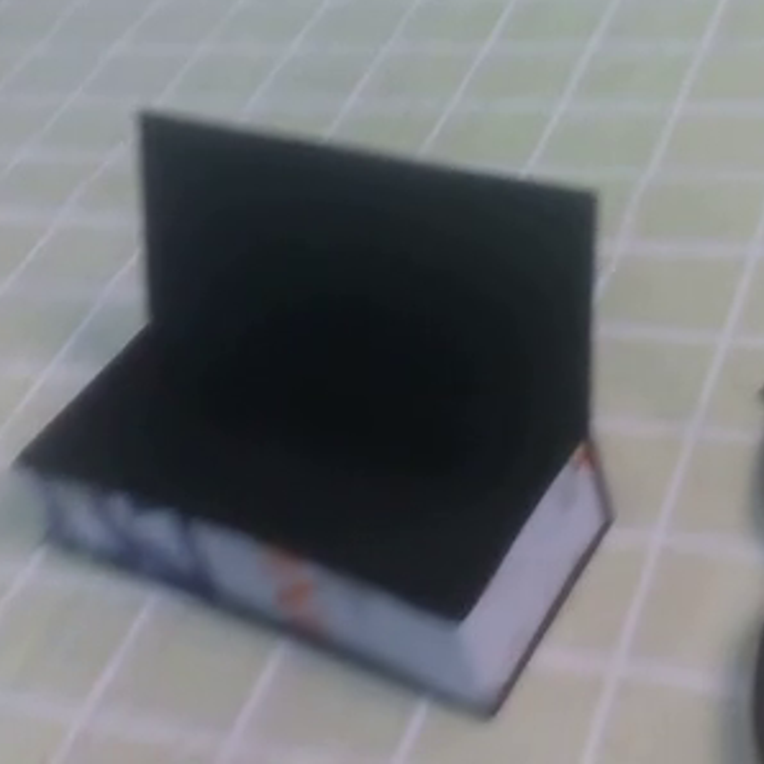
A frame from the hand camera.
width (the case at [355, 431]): 15.4 centimetres.
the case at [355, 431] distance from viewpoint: 44.9 centimetres.
